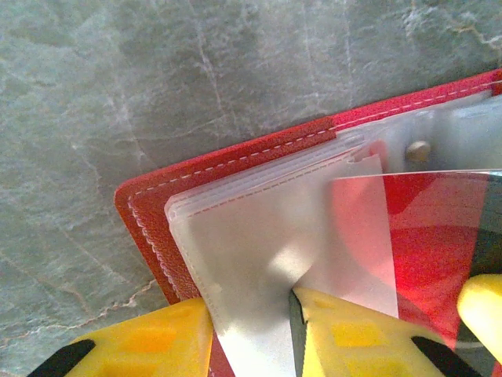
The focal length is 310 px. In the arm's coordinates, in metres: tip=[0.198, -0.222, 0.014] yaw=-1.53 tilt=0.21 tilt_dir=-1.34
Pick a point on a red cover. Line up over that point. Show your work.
Red cover: pixel (142, 196)
Going straight down, the gripper lands at: (251, 303)
Error right in the image ≈ -0.027 m
Error up in the image ≈ 0.037 m
Image right, in the arm's axes = (cos(yaw), sin(yaw)) = (cos(-1.53), sin(-1.53)) = (0.041, -0.999)
Image up, in the arm's axes = (-sin(yaw), cos(yaw)) = (0.999, 0.041)
Move = error right × image right + error up × image up = -0.027 × (0.041, -0.999) + 0.037 × (0.999, 0.041) = (0.036, 0.028) m
Target = tip + move = (0.198, -0.222) + (0.036, 0.028) = (0.234, -0.194) m
Distance to move = √(0.036² + 0.028²) = 0.046 m
Lined up to begin with (within 0.02 m)? 0.046 ≥ 0.02, so no
